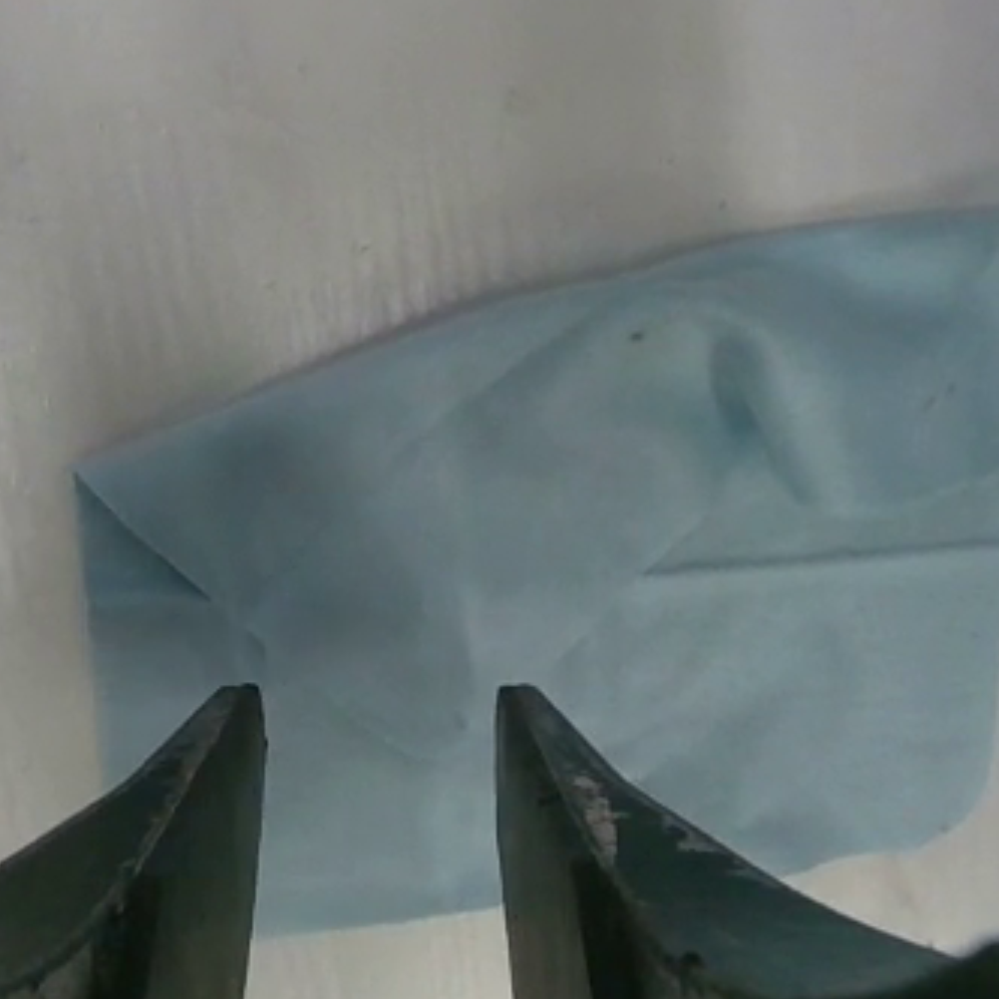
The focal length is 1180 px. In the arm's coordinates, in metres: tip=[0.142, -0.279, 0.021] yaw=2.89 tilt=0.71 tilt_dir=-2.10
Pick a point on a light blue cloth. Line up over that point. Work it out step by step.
Light blue cloth: at (696, 491)
Where the gripper would land: (355, 692)
Error right in the picture ≈ 0.048 m
Error up in the picture ≈ 0.026 m
Picture right, in the arm's axes = (cos(yaw), sin(yaw)) = (cos(2.89), sin(2.89)) = (-0.969, 0.249)
Picture up, in the arm's axes = (-sin(yaw), cos(yaw)) = (-0.249, -0.969)
Move = error right × picture right + error up × picture up = 0.048 × (-0.969, 0.249) + 0.026 × (-0.249, -0.969) = (-0.053, -0.013) m
Target = tip + move = (0.142, -0.279) + (-0.053, -0.013) = (0.089, -0.292) m
Distance to move = √((-0.053)² + (-0.013)²) = 0.055 m
Lined up to begin with (within 0.02 m)? 0.055 ≥ 0.02, so no
